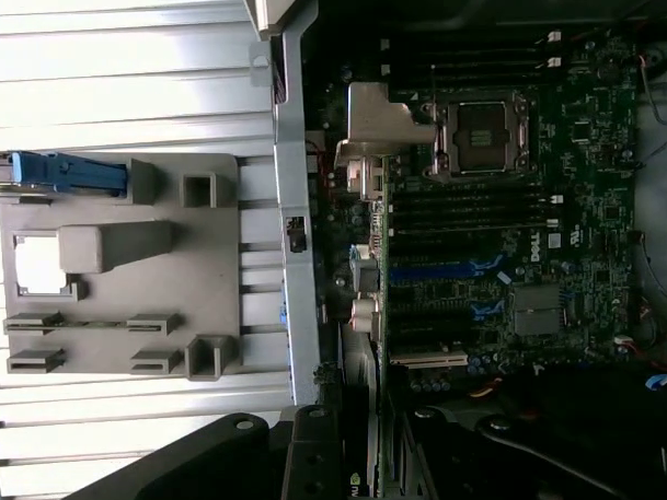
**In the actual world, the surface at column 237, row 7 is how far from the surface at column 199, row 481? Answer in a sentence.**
Measured point to point, the surface at column 237, row 7 and the surface at column 199, row 481 are 40.1cm apart.

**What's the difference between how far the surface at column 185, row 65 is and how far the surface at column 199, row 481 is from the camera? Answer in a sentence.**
Measured from the camera, the surface at column 185, row 65 sits behind the surface at column 199, row 481 by 30.4cm.

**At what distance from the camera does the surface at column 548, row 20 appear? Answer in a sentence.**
The distance between the lens and the surface at column 548, row 20 is 36.1cm.

